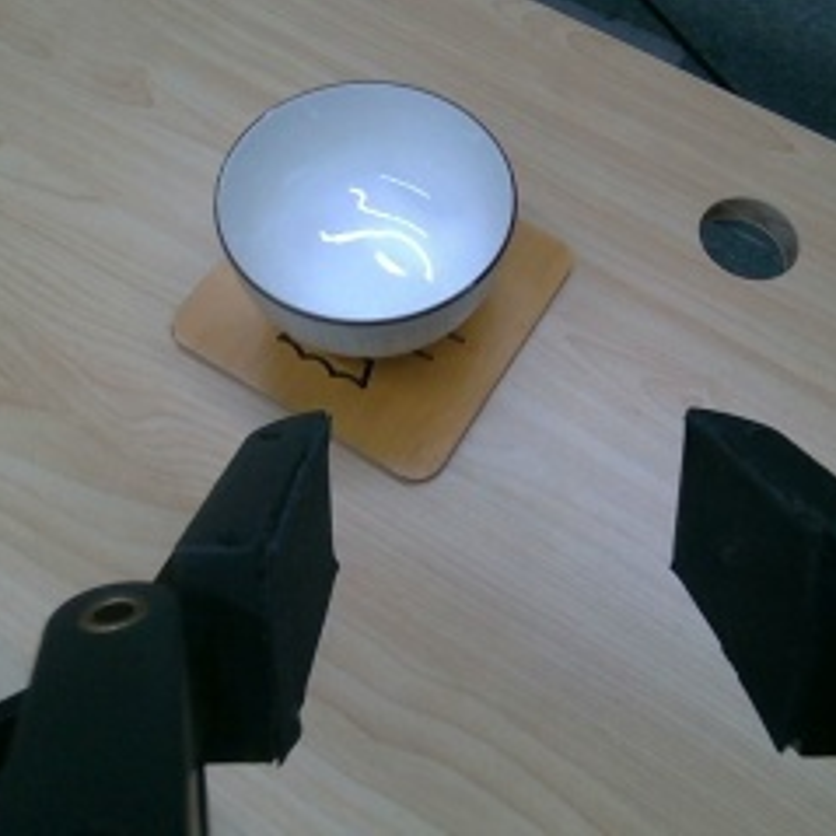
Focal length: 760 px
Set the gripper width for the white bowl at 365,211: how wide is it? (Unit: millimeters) 110 mm
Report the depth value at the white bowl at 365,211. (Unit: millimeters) 294 mm
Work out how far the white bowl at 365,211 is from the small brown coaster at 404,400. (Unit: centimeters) 8.2 cm
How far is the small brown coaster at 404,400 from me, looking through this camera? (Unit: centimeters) 33.0 cm
